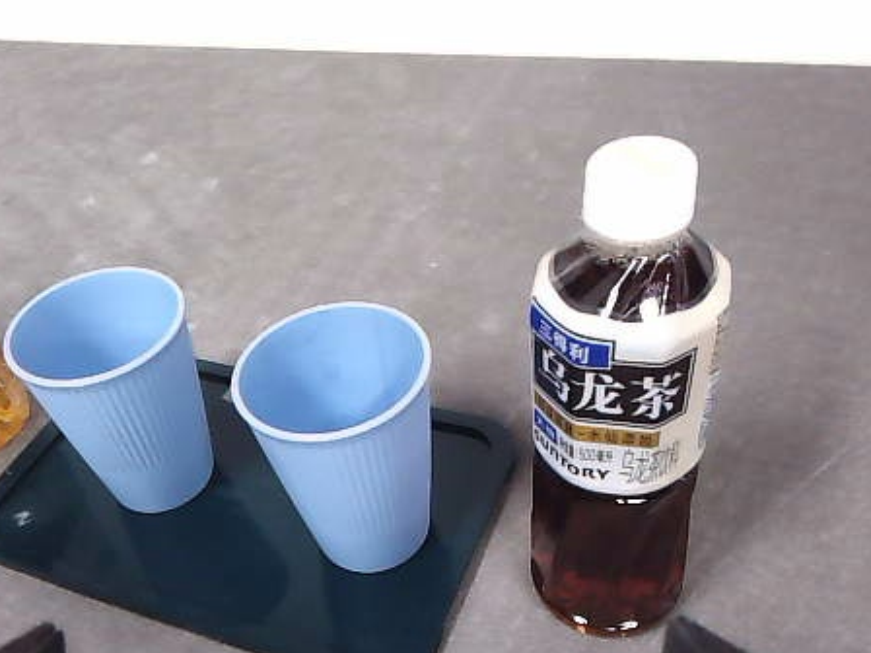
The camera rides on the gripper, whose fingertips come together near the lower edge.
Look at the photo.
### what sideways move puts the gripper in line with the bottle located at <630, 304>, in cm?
Approximately 7.7 centimeters to the right.

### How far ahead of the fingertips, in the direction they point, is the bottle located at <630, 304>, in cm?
About 14.6 centimeters, forward only.

